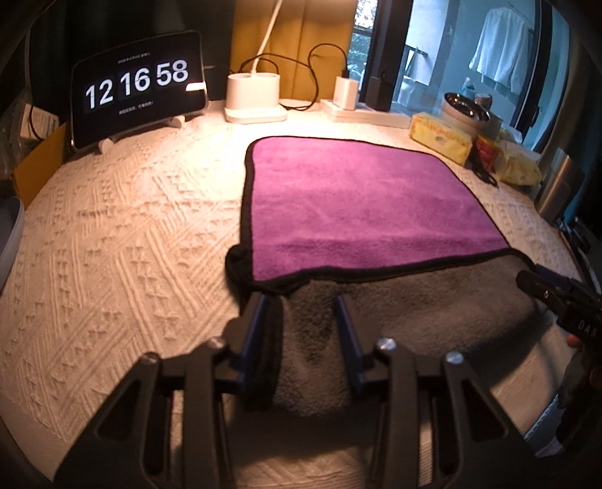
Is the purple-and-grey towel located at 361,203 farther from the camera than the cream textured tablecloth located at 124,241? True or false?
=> true
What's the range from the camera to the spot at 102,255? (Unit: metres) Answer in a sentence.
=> The spot at 102,255 appears at a camera distance of 0.133 m.
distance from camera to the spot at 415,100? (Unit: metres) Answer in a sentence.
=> The estimated depth of the spot at 415,100 from the camera is 1.686 m.
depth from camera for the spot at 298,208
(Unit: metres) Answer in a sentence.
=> From the viewpoint of this photo, the spot at 298,208 is 0.185 m away.
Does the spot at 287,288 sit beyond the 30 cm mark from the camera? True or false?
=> false
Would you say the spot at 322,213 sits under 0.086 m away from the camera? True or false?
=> false
